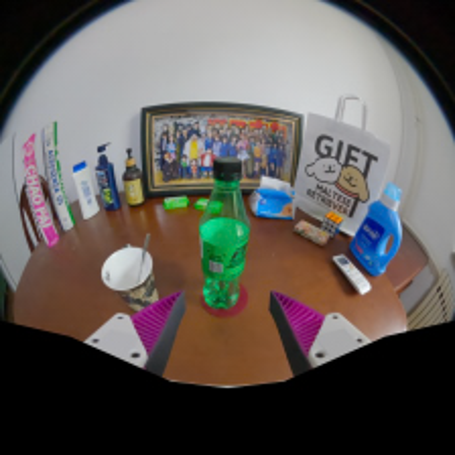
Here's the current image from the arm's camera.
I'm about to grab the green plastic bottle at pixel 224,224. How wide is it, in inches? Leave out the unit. 2.2
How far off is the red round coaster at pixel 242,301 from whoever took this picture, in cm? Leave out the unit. 31.2
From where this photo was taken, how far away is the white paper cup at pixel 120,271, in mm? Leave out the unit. 273
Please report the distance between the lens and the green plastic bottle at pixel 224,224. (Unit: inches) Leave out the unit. 7.7
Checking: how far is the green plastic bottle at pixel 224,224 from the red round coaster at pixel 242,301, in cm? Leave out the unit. 18.8
